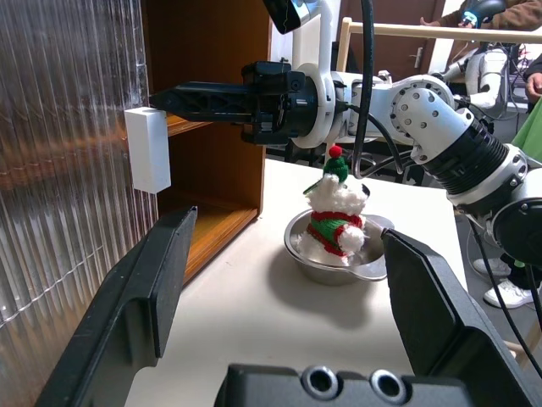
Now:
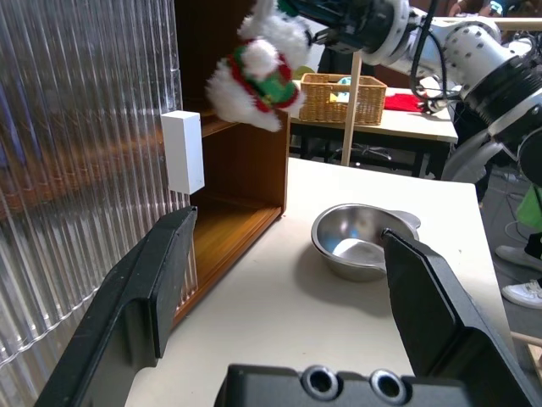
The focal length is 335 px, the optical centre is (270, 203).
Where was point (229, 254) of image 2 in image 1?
[201, 256]
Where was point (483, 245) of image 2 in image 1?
[457, 251]
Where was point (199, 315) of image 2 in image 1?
hidden
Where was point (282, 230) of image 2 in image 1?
[257, 232]
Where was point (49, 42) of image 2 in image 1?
out of view
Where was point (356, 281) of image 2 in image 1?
[329, 285]
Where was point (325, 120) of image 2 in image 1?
hidden
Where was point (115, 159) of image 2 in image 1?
[71, 155]
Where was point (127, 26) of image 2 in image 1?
[85, 16]
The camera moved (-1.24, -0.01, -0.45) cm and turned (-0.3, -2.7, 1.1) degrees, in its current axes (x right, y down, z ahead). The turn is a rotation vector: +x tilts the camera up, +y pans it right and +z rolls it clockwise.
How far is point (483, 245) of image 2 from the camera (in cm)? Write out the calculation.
Same point in image 1: (457, 251)
Lens distortion: small
Corrected for the turn = (457, 251) rotated by (0.3, 2.7, -1.1) degrees = (479, 247)
Shift in x = 479 − 483 = -4 px, too small to triangulate
Depth ≈ 43.5 cm
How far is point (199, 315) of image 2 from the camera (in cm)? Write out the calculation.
Same point in image 1: hidden, so can't triangulate
Depth ≈ 31.5 cm
